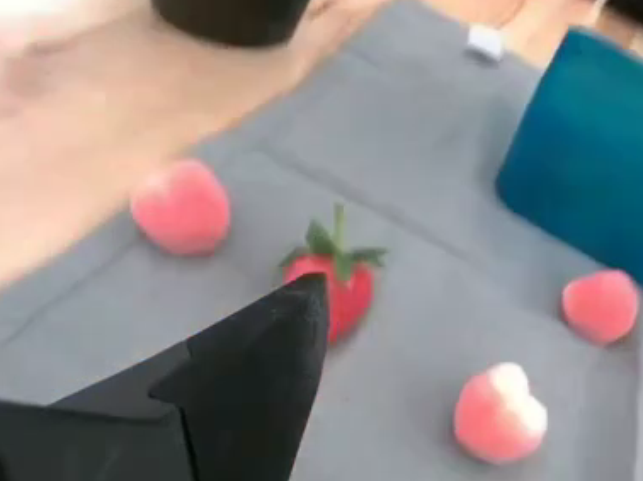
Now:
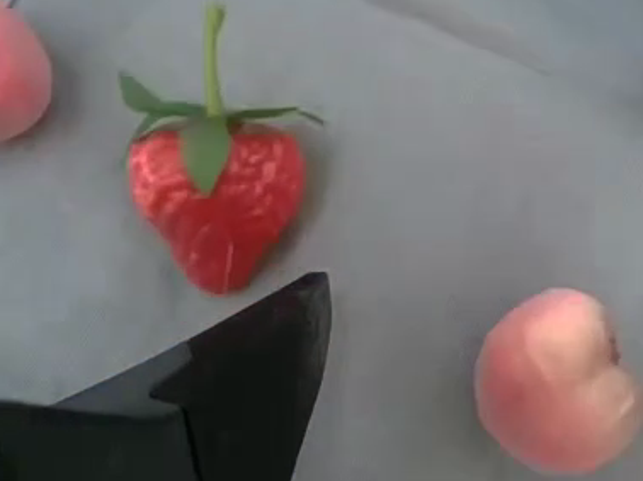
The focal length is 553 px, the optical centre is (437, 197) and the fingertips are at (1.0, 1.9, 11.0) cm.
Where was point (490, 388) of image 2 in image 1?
[466, 410]
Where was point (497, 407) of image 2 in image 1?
[469, 420]
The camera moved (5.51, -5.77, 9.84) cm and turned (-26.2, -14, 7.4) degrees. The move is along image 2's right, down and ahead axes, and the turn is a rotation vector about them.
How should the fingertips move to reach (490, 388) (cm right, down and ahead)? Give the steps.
Same point in image 1: (466, 410)
Lens distortion: small
Without the rotation = (466, 410) rotated by (26.2, 14, -7.4) degrees = (613, 136)
Shift in y = 136 − 388 = -252 px
Pixels from centre = 136 − 197 = -61 px
Depth = (focal length × move down − pixels from centre × move ahead) / shift = (553 × (-5.77) − (-61) × 9.84) / (-252) = (-3190.81 − (-600.24)) / (-252) = -2590.57 / (-252) = 10.3 cm
Right of the camera = (x − centre x) × depth / focal length = (490 − 437) × 10.3 / 553 = 1.0 cm
Down from the camera = (y − centre y) × depth / focal length = (388 − 197) × 10.3 / 553 = 3.6 cm
From the fingertips = (right, down, depth) − fingertips = (1.0, 3.6, 10.3) − (1.0, 1.9, 11.0) = (0.0, 1.7, -0.7) cm
Between the fingers? maybe
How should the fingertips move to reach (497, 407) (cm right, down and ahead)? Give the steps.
Same point in image 1: (469, 420)
Lens distortion: small
Without the rotation = (469, 420) rotated by (26.2, 14, -7.4) degrees = (616, 145)
Shift in y = 145 − 407 = -262 px
Pixels from centre = 145 − 197 = -52 px
Depth = (focal length × move down − pixels from centre × move ahead) / shift = (553 × (-5.77) − (-52) × 9.84) / (-262) = (-3190.81 − (-511.68)) / (-262) = -2679.13 / (-262) = 10.2 cm
Right of the camera = (x − centre x) × depth / focal length = (497 − 437) × 10.2 / 553 = 1.1 cm
Down from the camera = (y − centre y) × depth / focal length = (407 − 197) × 10.2 / 553 = 3.9 cm
From the fingertips = (right, down, depth) − fingertips = (1.1, 3.9, 10.2) − (1.0, 1.9, 11.0) = (0.1, 2.0, -0.8) cm
Between the fingers? maybe
